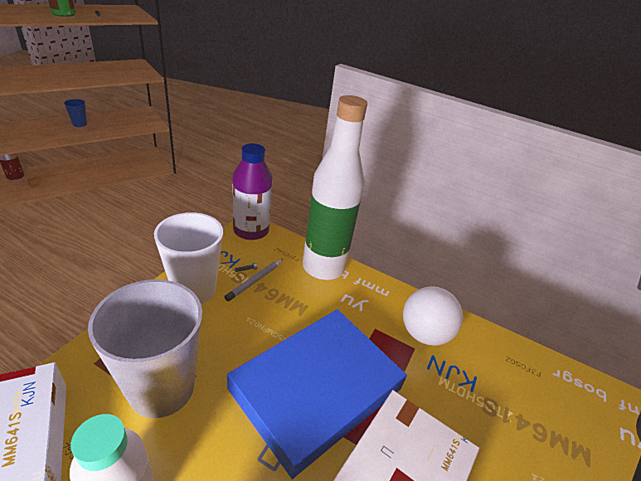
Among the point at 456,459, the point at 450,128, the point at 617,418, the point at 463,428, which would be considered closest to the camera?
the point at 456,459

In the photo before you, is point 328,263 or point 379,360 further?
point 328,263

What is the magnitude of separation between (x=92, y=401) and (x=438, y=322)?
0.350 meters

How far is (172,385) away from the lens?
0.351 metres

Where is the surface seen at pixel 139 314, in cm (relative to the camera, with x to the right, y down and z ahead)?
(-16.6, 6.8, 38.2)

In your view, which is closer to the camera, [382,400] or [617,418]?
[382,400]

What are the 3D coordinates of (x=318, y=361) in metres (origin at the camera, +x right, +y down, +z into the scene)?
(-0.002, 0.122, 0.420)

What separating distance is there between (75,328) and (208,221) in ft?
3.556

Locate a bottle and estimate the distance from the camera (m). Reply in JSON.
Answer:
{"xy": [336, 195], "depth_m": 0.469}

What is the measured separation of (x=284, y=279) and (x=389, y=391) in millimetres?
202

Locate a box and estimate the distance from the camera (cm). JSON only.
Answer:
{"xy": [313, 389], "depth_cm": 39.5}

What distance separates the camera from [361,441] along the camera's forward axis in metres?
0.354

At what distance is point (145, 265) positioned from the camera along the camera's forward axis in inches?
61.05

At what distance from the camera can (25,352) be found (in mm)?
1217

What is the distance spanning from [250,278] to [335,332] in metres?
0.138

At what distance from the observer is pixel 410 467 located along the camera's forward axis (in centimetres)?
34.2

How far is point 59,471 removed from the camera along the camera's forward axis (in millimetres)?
333

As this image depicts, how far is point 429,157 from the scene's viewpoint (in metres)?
0.754

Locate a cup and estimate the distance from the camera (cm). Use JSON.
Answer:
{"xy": [148, 333], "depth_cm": 39.8}

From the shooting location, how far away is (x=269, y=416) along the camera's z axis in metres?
0.369
